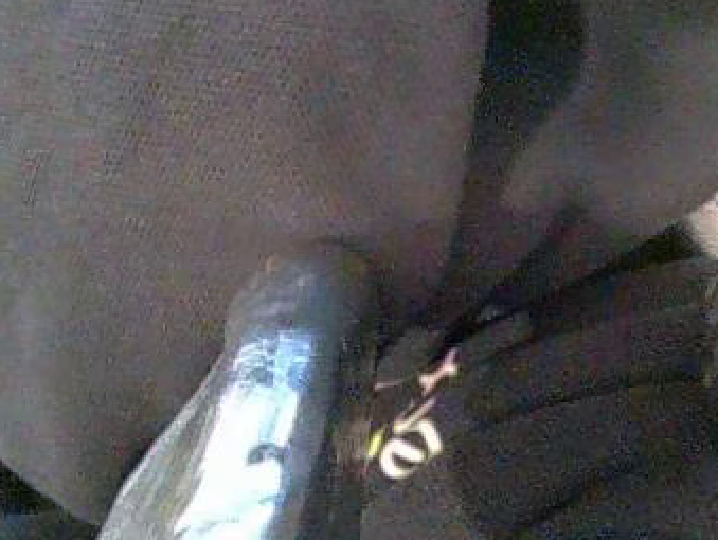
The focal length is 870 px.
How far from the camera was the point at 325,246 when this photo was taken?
0.330ft

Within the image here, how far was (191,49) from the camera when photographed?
9.2 cm

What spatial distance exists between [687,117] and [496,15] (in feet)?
0.084

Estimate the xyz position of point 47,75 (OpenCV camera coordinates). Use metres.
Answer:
(-0.035, -0.022, 0.102)

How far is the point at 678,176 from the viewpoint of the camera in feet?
0.321

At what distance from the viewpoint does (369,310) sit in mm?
97

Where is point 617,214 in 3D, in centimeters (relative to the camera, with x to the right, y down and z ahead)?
(3.1, -0.7, 10.2)

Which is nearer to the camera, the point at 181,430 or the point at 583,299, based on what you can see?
the point at 181,430

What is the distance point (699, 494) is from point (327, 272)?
48mm

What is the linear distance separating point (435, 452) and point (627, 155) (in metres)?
0.046

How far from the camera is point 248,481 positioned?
0.207 feet

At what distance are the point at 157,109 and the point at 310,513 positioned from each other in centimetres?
5.2

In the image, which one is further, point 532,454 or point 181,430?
point 532,454

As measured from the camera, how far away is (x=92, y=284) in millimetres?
115

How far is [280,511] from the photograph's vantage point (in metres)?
0.062

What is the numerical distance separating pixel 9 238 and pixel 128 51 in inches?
1.43

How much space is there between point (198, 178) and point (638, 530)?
0.064 meters

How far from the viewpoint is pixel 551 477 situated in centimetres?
10.5

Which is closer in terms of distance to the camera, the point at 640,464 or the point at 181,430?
the point at 181,430

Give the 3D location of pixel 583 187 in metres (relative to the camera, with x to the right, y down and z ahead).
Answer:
(0.028, -0.010, 0.105)

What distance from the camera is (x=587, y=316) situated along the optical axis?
0.106m
